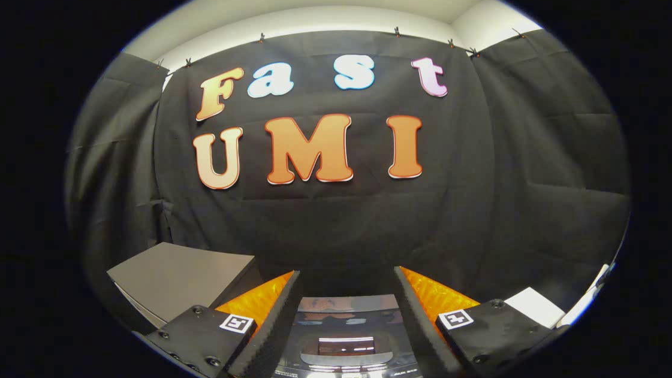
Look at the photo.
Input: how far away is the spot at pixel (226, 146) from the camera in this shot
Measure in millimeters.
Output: 794 millimeters
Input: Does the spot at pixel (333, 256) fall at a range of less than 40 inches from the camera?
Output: Yes
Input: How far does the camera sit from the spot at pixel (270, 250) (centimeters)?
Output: 83 centimeters
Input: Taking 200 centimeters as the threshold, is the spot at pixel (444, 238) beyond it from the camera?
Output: No
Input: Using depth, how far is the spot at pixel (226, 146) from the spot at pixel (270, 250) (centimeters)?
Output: 60 centimeters
